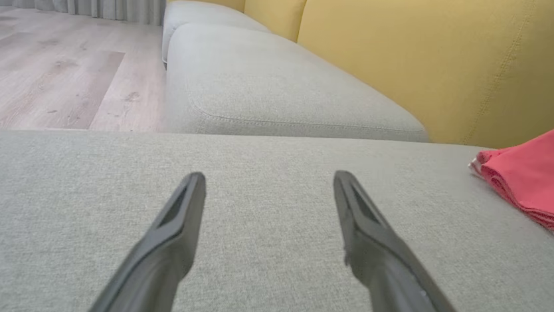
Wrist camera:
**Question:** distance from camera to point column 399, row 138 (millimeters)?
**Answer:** 694 mm

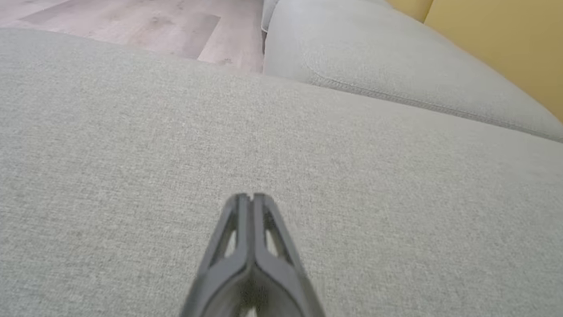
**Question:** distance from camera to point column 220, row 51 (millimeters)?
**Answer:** 1742 mm

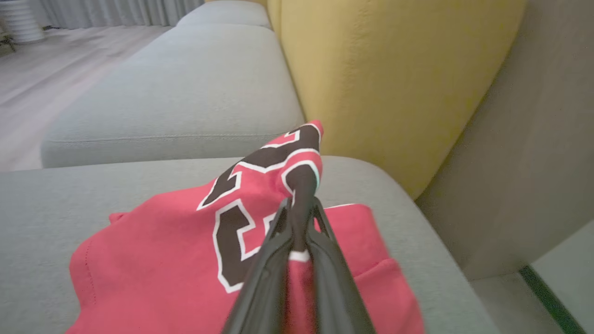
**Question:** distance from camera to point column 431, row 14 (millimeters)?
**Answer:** 304 mm

